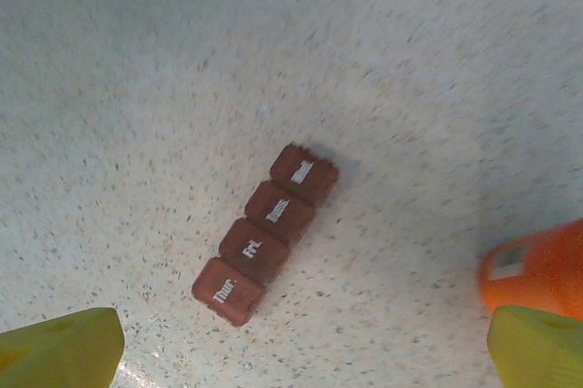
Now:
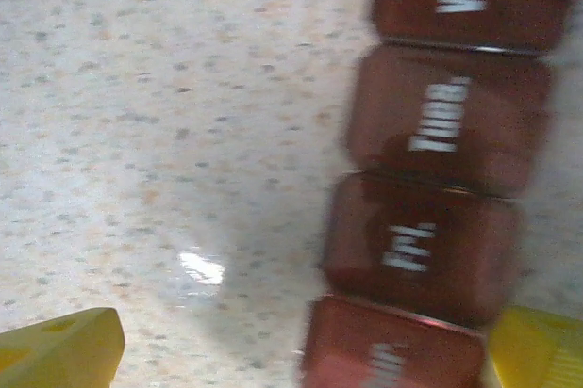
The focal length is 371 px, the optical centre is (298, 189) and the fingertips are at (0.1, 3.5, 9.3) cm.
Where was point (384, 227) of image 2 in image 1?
[247, 239]
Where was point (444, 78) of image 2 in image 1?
[285, 198]
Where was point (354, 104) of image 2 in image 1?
[252, 195]
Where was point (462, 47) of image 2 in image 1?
[294, 191]
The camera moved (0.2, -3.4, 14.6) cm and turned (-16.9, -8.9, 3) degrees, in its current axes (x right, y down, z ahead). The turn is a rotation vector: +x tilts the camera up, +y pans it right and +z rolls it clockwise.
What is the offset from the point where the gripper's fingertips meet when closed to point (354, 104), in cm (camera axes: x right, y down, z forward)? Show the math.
In image 1: (252, 195)
Lens distortion: too large to triangulate
Estimated depth ≈ 8.3 cm
Right of the camera = (x - centre x) * depth / focal length = (354 - 298) * 8.3 / 371 = 1.3 cm
Down from the camera = (y - centre y) * depth / focal length = (104 - 189) * 8.3 / 371 = -1.9 cm
Offset = (right, down, depth) - fingertips = (1.3, -1.9, 8.3) - (0.1, 3.5, 9.3) = (1.2, -5.4, -1.0) cm
Between the fingers? no
